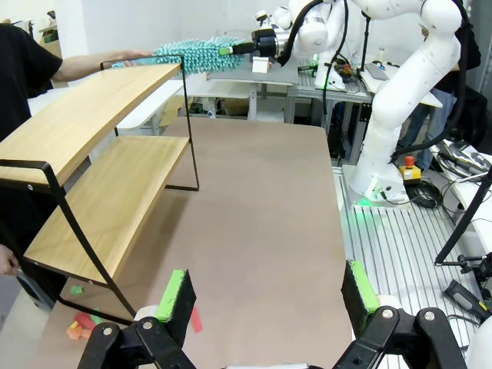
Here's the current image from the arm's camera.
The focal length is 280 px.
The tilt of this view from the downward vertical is 51°.
